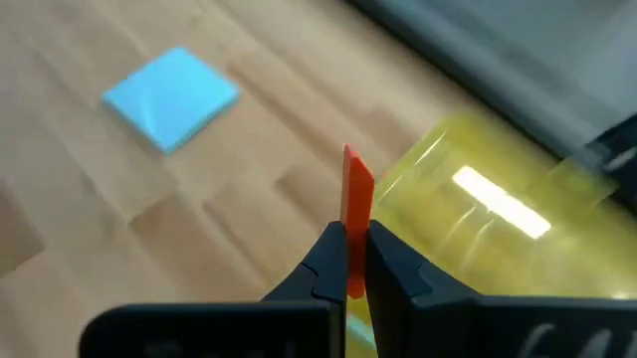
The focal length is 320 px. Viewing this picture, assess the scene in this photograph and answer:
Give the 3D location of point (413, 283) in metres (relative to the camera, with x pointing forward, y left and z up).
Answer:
(0.064, -0.017, -0.021)

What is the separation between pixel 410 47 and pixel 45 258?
0.337 metres

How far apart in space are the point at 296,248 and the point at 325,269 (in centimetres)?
15.5

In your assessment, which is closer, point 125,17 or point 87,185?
point 87,185

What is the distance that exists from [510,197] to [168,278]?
256 millimetres

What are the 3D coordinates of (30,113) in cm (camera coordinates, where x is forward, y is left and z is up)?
(24.5, 22.8, 5.1)

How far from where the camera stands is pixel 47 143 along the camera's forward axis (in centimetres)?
23.6

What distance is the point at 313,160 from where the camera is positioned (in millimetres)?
251

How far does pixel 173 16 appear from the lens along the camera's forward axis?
0.302 m

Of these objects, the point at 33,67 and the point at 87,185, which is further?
the point at 33,67

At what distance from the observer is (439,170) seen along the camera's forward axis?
0.258 meters

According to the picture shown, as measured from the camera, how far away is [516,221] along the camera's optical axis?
0.246 metres

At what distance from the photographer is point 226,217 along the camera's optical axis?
226 millimetres

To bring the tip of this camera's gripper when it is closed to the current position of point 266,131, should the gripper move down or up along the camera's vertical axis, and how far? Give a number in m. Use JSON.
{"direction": "up", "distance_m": 0.057}

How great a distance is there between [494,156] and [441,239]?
3.57 inches

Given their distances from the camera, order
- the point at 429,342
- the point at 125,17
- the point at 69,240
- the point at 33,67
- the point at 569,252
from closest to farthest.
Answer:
the point at 429,342 → the point at 69,240 → the point at 569,252 → the point at 33,67 → the point at 125,17

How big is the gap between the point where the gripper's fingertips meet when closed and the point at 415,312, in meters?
0.055

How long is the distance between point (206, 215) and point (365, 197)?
0.166 m

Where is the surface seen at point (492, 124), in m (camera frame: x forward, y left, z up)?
(0.280, -0.145, 0.048)

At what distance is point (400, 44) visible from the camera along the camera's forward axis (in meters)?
0.316

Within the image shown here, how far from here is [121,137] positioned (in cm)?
24.4

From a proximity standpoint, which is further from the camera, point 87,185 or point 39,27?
point 39,27

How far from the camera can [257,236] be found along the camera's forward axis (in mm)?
222

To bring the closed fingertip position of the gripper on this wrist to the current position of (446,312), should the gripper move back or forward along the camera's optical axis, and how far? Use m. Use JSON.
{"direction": "back", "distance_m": 0.065}

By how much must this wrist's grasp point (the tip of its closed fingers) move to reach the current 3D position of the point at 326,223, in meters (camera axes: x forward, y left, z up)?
(0.122, 0.010, -0.013)

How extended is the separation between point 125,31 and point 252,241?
0.231 m

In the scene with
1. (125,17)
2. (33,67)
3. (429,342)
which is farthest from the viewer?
(125,17)
